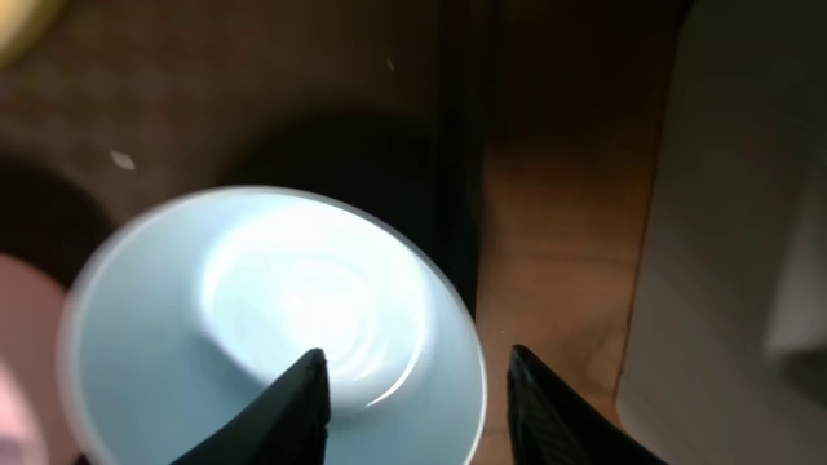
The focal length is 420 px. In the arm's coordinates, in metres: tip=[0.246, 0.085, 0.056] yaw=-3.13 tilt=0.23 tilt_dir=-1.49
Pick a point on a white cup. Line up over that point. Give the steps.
White cup: at (253, 275)
Spot straight below the gripper: (412, 296)
Error right in the picture ≈ -0.058 m
Error up in the picture ≈ 0.006 m
Picture right, in the arm's axes = (cos(yaw), sin(yaw)) = (cos(-3.13), sin(-3.13)) = (-1.000, -0.012)
Picture up, in the arm's axes = (-sin(yaw), cos(yaw)) = (0.012, -1.000)
Move = error right × picture right + error up × picture up = -0.058 × (-1.000, -0.012) + 0.006 × (0.012, -1.000) = (0.058, -0.005) m
Target = tip + move = (0.246, 0.085) + (0.058, -0.005) = (0.304, 0.080) m
Length of the move = √(0.058² + (-0.005)²) = 0.058 m
Lined up to begin with (within 0.02 m)? 0.058 ≥ 0.02, so no
